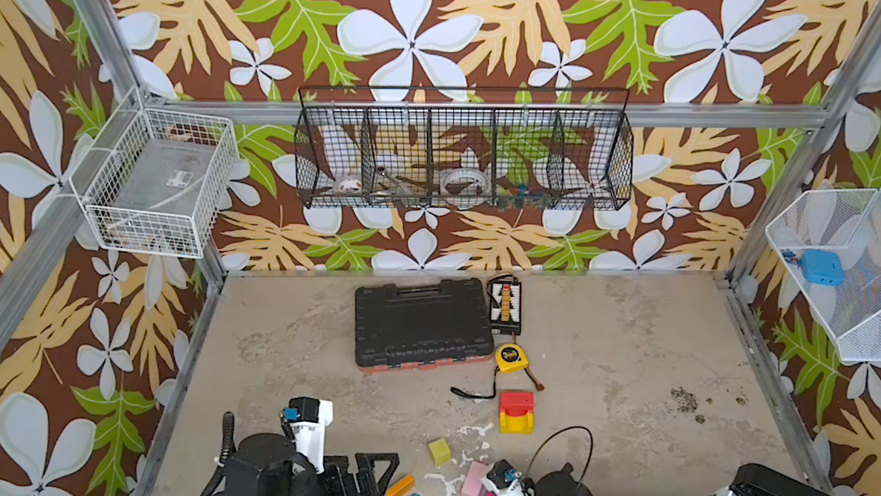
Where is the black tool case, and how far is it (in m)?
(446, 324), 1.088 m
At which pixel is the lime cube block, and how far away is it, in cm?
(439, 449), 93.5 cm
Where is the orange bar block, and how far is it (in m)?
(405, 486), 0.895 m
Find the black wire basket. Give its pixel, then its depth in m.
(368, 148), 0.988 m
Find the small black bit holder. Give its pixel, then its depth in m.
(505, 297), 1.161 m
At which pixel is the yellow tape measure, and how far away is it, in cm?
(511, 357), 104.9 cm
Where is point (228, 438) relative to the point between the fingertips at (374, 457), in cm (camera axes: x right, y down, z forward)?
-12.0, -6.6, -19.5
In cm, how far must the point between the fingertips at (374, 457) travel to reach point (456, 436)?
26.1
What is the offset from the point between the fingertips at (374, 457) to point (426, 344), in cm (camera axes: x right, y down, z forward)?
5.9, -14.6, 28.6
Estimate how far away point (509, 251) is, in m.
1.229
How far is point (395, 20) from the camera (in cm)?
84.2
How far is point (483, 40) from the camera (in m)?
0.865
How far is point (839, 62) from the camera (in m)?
0.901
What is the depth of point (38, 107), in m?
0.719
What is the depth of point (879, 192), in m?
0.839
